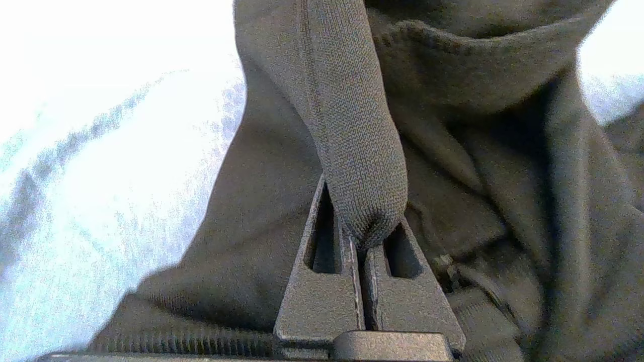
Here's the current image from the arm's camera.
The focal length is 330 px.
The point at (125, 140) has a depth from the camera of 7 inches.
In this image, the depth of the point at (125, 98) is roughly 7 inches.
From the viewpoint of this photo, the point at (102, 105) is 7 inches away.
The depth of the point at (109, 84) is 7 inches.
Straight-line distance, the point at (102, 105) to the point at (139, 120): 1 inch.
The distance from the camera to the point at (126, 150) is 7 inches.
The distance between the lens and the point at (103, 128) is 7 inches.
